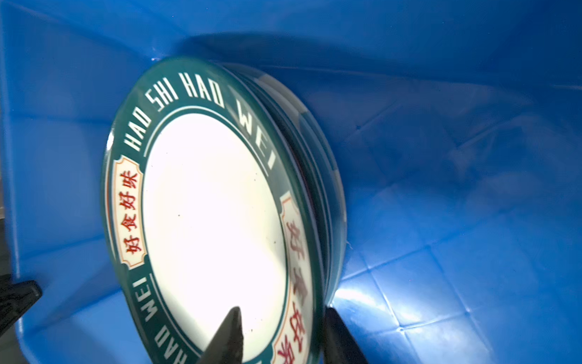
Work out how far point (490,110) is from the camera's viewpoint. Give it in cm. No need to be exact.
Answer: The camera depth at point (490,110) is 12cm.
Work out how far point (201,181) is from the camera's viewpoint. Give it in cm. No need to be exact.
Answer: The camera depth at point (201,181) is 14cm.
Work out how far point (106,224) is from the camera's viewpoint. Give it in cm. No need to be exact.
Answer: The camera depth at point (106,224) is 19cm.
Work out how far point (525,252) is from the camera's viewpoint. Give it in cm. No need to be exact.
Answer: The camera depth at point (525,252) is 12cm.
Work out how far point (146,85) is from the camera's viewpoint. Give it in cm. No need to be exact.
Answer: The camera depth at point (146,85) is 14cm.
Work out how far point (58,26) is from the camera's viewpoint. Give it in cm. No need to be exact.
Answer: The camera depth at point (58,26) is 15cm.
